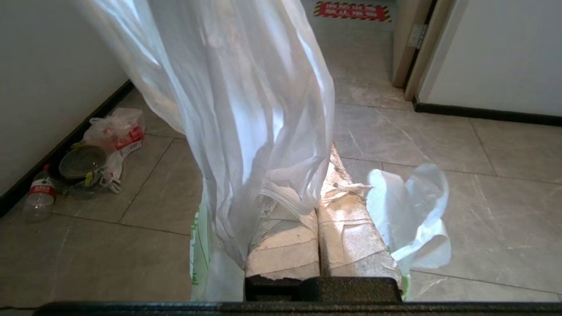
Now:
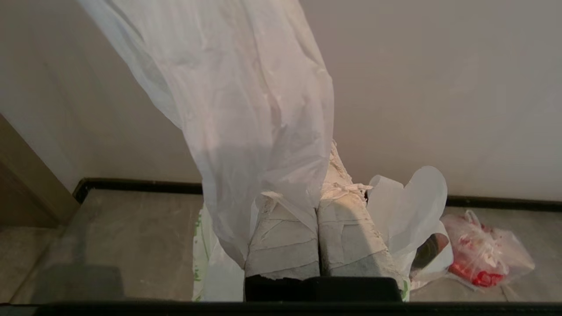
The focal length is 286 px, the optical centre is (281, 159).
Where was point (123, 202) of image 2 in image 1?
[76, 210]
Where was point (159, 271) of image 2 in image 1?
[136, 254]
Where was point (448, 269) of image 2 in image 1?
hidden
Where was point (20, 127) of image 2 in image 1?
out of view
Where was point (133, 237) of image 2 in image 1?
[98, 235]
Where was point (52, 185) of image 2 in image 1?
out of view
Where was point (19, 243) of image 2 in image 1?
out of view
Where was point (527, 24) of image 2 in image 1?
out of view
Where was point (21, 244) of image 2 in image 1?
out of view
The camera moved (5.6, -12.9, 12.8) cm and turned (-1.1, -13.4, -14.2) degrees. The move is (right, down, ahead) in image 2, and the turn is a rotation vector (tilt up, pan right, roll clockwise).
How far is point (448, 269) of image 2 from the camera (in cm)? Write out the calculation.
Match in image 1: hidden, so can't triangulate
Depth ≈ 72.1 cm
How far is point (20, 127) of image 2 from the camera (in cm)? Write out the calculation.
Match in image 1: out of view, so can't triangulate
Depth ≈ 66.9 cm
